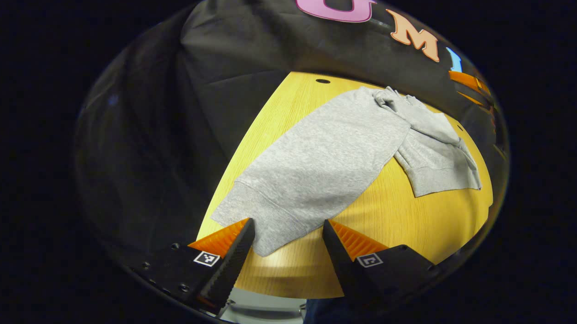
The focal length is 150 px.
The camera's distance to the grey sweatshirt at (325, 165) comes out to 0.188m.
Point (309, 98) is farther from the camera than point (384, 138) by 0.127m.
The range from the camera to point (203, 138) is 0.534m.
